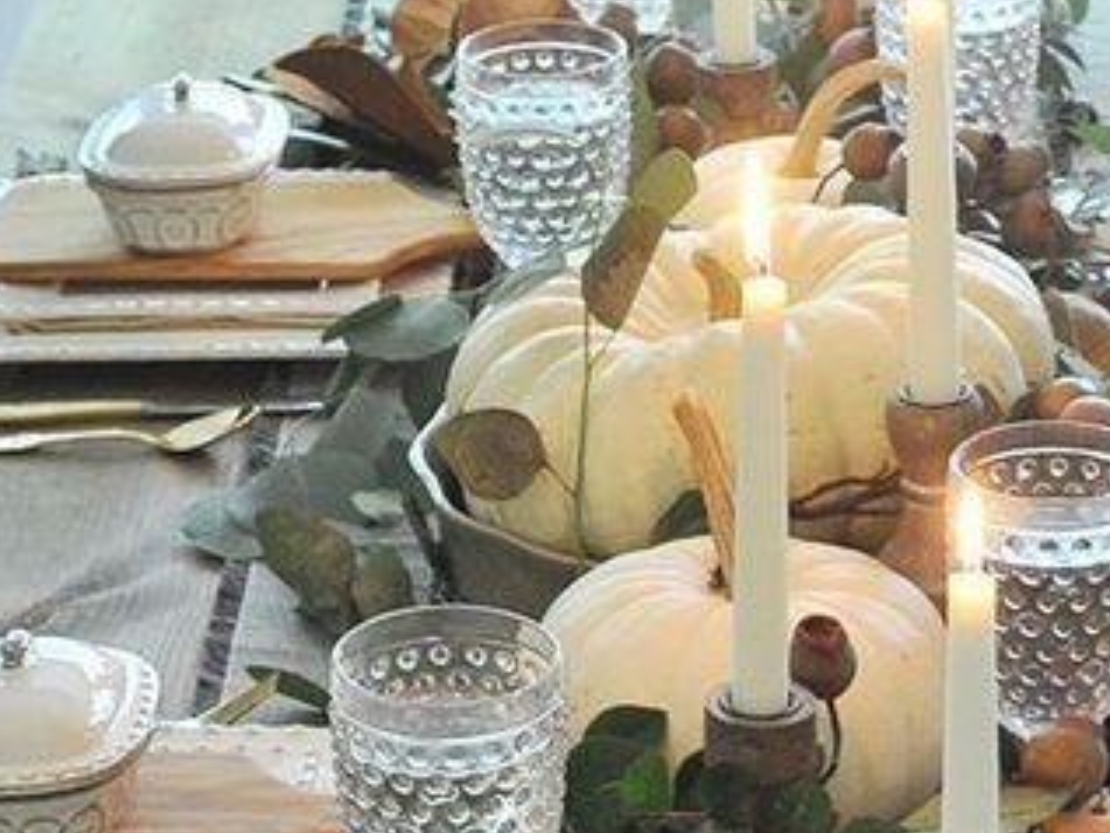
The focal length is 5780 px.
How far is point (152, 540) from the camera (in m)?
2.671
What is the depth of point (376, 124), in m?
3.140
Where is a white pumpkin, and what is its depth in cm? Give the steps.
Position in the image: (709, 365)
Edges: (449, 407), (1031, 281)
Span in the image = sqrt((1031 - 449)**2 + (407 - 281)**2) = 595 px
Real span ~ 25.3 cm
Depth = focal length * real span / span in the image = 5780 * 25.3 / 595 = 245.8 cm
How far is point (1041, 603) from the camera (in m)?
2.290
